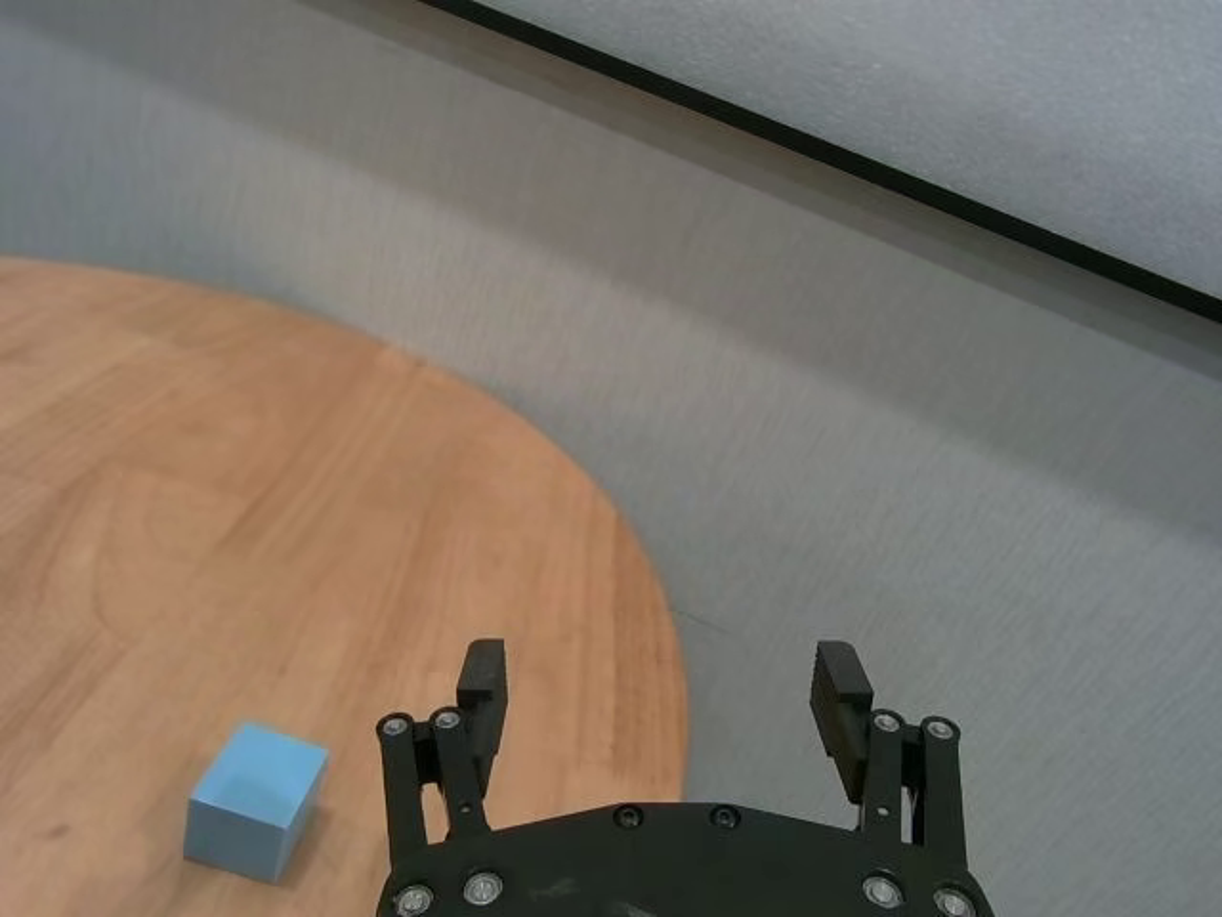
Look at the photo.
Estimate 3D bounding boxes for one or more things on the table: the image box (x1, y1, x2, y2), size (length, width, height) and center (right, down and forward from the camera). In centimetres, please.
blue cube: [183, 724, 328, 883]; [3.3, 2.8, 3.1]; [-11.1, 11.2, 23.7] cm

